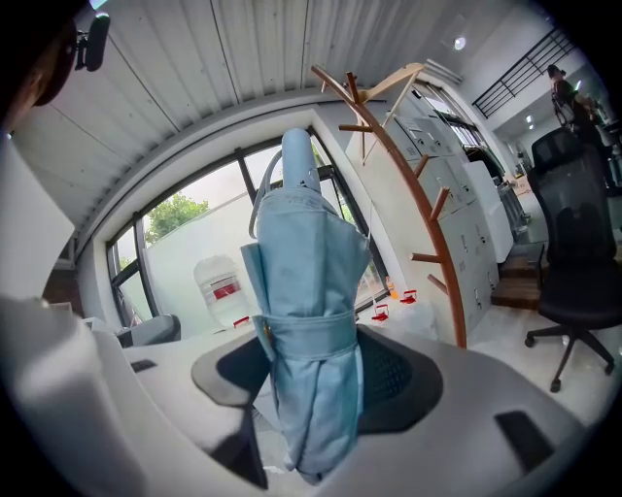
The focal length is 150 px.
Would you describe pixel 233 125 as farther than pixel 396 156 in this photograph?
Yes

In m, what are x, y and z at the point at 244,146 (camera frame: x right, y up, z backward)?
(-0.814, 1.247, -1.437)

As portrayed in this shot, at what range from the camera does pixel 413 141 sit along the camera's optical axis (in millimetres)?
831

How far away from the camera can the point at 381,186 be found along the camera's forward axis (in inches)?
39.73

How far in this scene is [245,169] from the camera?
1396 mm

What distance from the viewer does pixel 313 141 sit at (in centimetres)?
161.7

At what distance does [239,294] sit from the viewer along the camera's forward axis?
86.5cm

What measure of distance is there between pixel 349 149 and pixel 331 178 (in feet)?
1.447

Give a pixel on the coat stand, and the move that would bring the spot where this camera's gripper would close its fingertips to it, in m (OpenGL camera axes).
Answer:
(422, 199), offset (0.272, 0.178, -0.191)

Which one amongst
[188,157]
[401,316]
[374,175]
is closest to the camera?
[401,316]

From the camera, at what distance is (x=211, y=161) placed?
139.6 centimetres

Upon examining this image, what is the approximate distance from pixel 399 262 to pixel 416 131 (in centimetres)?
112.6

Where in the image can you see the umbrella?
(305, 290)

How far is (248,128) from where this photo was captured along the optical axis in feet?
4.044

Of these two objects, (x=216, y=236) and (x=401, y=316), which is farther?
(x=216, y=236)

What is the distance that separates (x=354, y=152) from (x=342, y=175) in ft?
1.174

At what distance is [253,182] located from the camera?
4.635ft

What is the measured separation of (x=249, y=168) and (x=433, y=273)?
2.027 meters

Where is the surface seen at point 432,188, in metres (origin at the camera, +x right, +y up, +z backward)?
(0.832, 0.431, -0.807)
